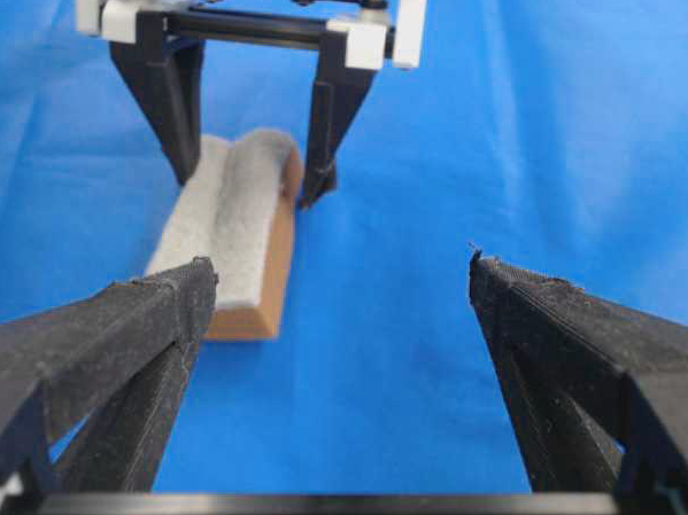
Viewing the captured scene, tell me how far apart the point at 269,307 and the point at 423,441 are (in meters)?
0.08

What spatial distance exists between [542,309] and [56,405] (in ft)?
0.25

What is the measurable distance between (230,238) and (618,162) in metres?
0.20

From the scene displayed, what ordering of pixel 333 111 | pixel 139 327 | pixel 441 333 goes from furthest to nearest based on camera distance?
1. pixel 441 333
2. pixel 333 111
3. pixel 139 327

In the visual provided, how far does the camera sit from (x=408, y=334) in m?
0.33

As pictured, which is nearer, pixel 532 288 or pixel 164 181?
pixel 532 288

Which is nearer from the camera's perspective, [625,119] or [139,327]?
[139,327]

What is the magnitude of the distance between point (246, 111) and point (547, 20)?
18.8cm

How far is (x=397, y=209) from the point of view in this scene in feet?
1.20

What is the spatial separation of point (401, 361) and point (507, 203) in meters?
0.10

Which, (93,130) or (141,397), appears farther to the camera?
(93,130)

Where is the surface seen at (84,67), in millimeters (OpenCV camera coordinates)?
(-154, -113, 430)

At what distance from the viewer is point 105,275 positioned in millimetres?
352

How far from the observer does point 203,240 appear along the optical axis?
1.041ft

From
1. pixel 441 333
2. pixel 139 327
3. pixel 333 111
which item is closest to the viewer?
pixel 139 327

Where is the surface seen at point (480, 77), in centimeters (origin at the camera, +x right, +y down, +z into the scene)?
(7.7, -10.2, 41.2)

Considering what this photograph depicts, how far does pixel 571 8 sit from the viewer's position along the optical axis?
438mm

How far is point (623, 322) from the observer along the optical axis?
112 millimetres

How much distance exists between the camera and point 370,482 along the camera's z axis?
0.964 ft

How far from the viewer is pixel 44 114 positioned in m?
0.41

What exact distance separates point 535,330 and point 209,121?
0.31 meters

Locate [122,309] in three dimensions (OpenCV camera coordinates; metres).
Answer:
(-0.037, 0.009, 0.122)

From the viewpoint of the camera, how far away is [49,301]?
0.34 meters
